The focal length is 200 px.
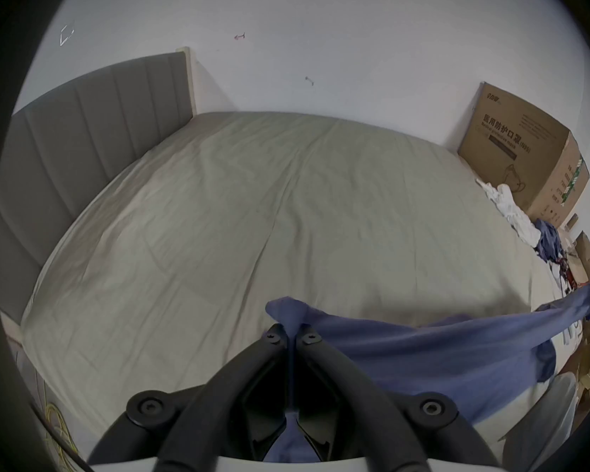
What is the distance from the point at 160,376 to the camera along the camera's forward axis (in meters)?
0.164

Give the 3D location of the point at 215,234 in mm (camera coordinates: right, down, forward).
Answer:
(-133, -3, 316)

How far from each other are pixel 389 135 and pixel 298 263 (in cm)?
81.0

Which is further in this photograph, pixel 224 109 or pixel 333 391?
pixel 224 109

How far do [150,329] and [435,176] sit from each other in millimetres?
821

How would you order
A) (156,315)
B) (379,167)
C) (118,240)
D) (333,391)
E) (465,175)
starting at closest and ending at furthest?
(333,391) < (156,315) < (118,240) < (379,167) < (465,175)

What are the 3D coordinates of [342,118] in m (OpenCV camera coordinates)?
(0.238, -0.582, 0.869)

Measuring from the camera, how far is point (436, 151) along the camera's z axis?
75.7cm

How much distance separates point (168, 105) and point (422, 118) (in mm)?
1211

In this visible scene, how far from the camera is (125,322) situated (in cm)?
19.7

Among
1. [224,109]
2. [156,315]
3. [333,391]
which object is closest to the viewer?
[333,391]

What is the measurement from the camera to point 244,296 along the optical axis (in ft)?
0.823

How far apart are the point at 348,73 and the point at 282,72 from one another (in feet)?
0.986

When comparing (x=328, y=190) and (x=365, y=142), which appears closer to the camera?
(x=328, y=190)

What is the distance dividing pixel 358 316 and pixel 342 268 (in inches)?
3.02

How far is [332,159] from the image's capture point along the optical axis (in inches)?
20.61

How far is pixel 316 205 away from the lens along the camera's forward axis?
0.383m

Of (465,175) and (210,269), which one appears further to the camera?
(465,175)

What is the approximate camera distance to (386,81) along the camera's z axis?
69.8 centimetres

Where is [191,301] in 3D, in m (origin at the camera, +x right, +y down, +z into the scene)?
(-0.139, 0.088, 0.236)

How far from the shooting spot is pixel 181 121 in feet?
2.395

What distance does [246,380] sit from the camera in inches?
2.29

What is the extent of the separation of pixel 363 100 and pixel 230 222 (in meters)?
0.898
